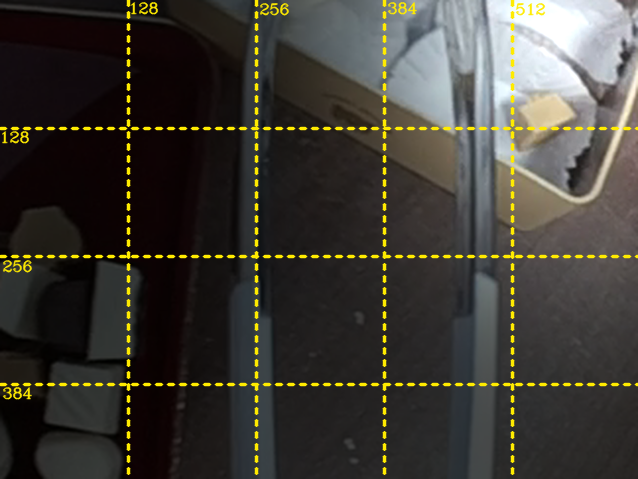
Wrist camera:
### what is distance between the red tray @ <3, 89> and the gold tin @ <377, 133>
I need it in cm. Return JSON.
{"value_cm": 16.3}

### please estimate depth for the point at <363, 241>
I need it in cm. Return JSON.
{"value_cm": 27.1}

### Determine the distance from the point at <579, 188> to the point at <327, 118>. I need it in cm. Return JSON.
{"value_cm": 10.7}

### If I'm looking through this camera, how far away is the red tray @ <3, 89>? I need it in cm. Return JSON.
{"value_cm": 26.2}

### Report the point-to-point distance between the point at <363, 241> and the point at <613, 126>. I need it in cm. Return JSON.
{"value_cm": 11.3}

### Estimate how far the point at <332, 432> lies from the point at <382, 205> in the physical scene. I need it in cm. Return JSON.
{"value_cm": 9.5}

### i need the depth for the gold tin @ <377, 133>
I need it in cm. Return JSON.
{"value_cm": 26.0}

